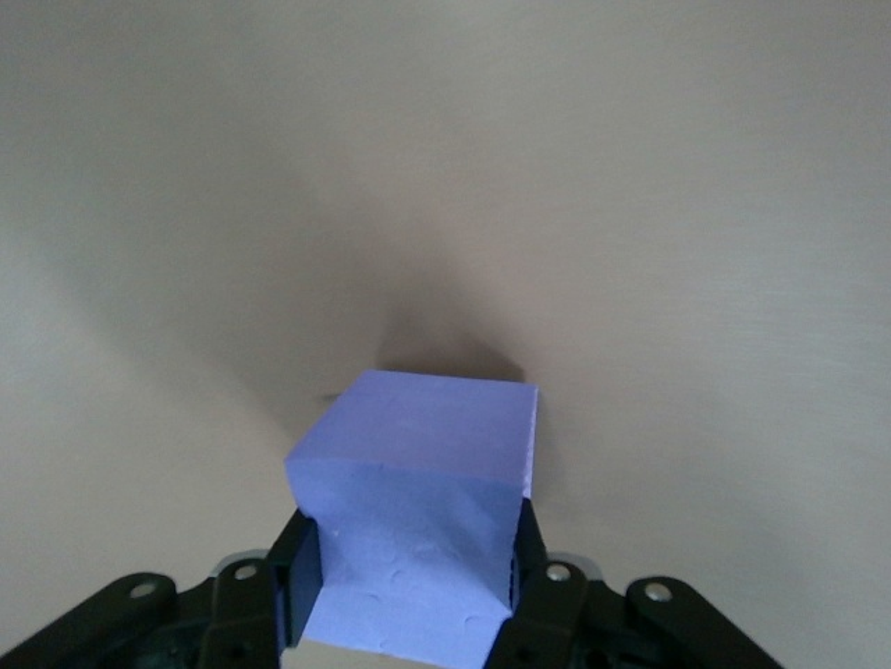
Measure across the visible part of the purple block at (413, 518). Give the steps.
Real size ~ 5.4 cm
Edge pixels: (302, 509), (516, 528)
Size in the image = sqrt((516 - 302)**2 + (528 - 509)**2) = 215 px
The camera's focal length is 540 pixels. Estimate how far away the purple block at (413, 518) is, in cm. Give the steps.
Distance from the camera = focal length * real size / size in the image = 540 * 5.4 / 215 = 13.6 cm
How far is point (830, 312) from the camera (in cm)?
16.6
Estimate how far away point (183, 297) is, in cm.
19.7
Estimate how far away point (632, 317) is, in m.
0.17
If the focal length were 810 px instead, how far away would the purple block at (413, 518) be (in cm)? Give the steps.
Distance from the camera = focal length * real size / size in the image = 810 * 5.4 / 215 = 20.3 cm
